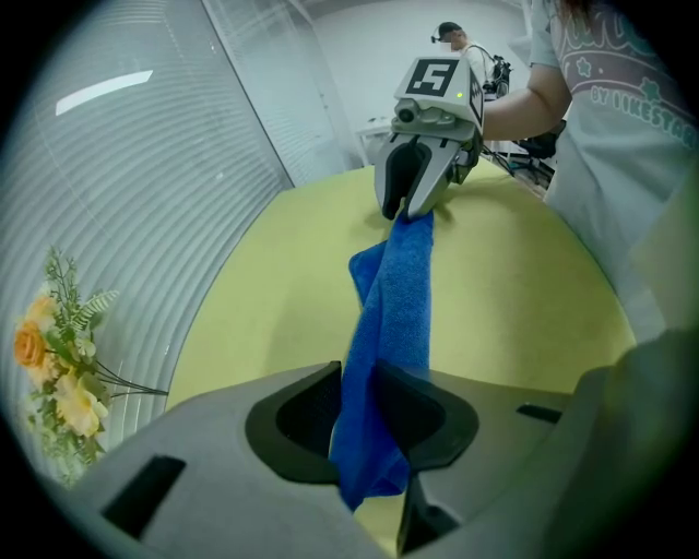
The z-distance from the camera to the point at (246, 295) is 8.1in.
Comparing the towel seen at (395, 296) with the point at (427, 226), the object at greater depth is the point at (427, 226).
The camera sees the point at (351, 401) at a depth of 3.7in.
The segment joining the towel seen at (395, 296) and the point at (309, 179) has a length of 31.6in.
